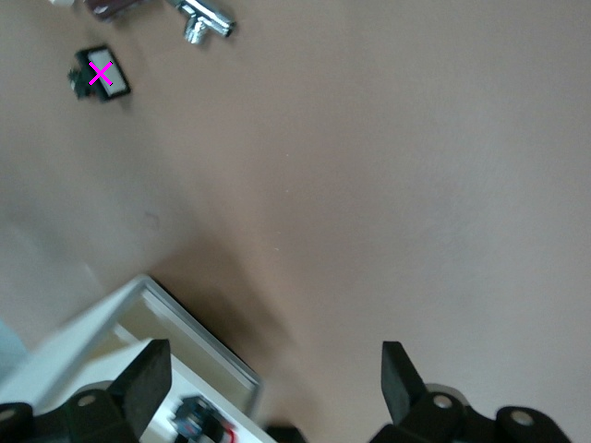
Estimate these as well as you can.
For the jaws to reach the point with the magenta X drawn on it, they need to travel 187 mm to the left, 196 mm up and 207 mm forward.
